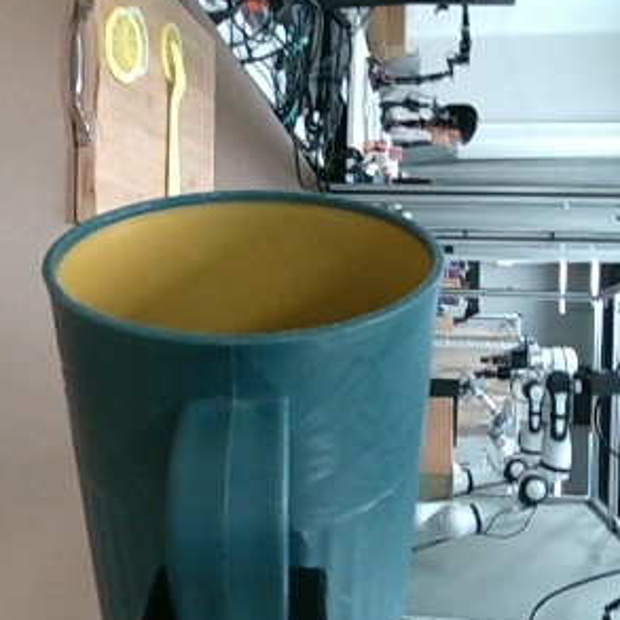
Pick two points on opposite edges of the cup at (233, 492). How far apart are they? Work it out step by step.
Real size ≈ 6.3 cm
Edges: (85, 517), (417, 462)
Apparent size = √((417 - 85)² + (517 - 462)²) = 337 px
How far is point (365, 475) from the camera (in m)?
0.136
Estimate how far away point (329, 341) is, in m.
0.124
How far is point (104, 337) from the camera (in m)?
0.130
